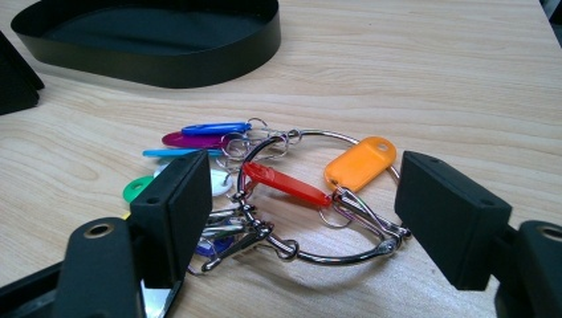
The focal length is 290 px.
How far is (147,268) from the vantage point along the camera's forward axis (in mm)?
70

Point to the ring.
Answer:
[337, 260]

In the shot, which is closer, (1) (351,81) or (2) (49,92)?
(1) (351,81)

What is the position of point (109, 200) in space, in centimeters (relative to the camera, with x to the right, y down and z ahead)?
(-9.8, 2.4, 16.4)

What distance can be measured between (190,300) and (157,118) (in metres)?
0.14

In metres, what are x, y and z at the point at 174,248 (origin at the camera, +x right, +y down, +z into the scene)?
(-0.026, 0.022, 0.070)

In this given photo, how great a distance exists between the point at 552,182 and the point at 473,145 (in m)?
0.04

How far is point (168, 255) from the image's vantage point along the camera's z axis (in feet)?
0.23

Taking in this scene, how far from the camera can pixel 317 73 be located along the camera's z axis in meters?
0.24

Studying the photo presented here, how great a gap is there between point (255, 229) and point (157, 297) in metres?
0.05

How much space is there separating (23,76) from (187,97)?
5.16 inches

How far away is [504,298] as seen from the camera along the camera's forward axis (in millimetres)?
61

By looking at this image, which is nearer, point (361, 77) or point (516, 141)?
point (516, 141)

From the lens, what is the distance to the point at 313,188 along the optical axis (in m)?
0.15

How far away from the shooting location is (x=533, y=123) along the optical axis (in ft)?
0.59

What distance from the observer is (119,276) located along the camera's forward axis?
51 millimetres

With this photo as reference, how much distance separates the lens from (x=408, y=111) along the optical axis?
0.645 ft
